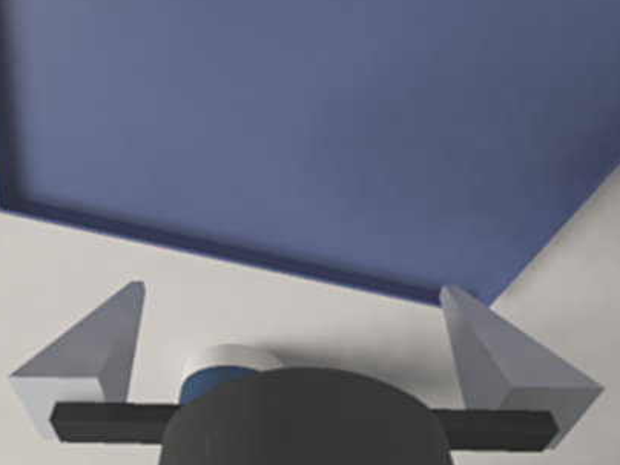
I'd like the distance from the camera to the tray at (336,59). 17 cm
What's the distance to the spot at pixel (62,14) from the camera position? 16 cm
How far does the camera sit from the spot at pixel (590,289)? 26 cm
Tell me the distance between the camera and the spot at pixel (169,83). 17 cm
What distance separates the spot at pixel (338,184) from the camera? 21 cm
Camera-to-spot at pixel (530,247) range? 23 cm
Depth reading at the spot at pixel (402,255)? 24 cm
